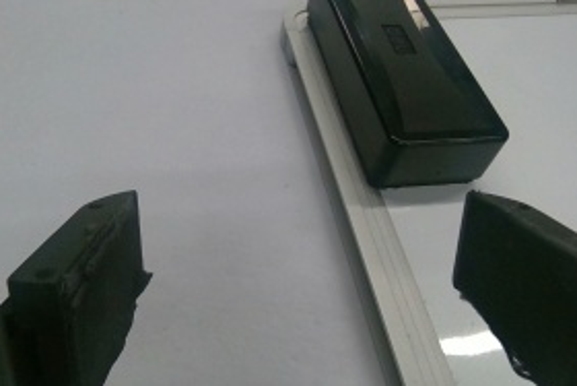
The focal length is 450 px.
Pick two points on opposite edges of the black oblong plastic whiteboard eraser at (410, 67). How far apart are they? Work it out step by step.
Actual span ~ 5.3 cm
Edge pixels: (335, 96), (455, 51)
Apparent span = sqrt((455 - 335)**2 + (96 - 51)**2) = 128 px
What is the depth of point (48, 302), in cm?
6.6
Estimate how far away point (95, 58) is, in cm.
23.2
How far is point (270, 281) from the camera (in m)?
0.165
